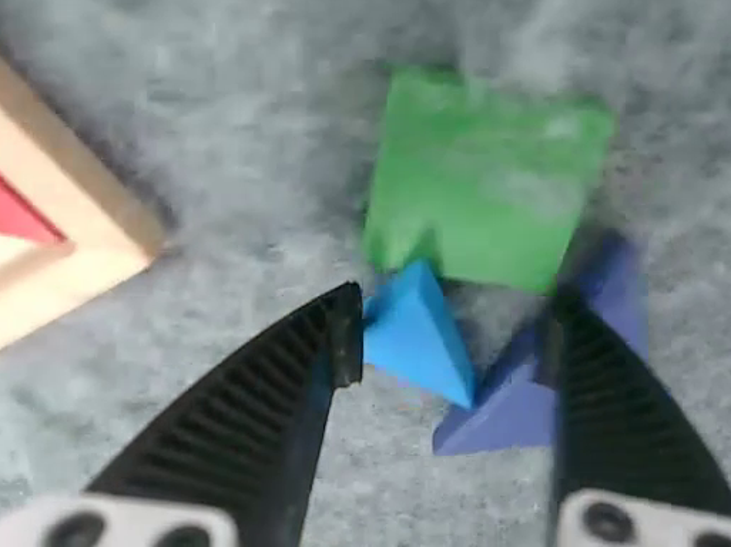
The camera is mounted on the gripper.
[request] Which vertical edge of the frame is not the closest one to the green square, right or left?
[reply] left
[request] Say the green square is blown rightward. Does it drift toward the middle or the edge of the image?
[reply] the edge
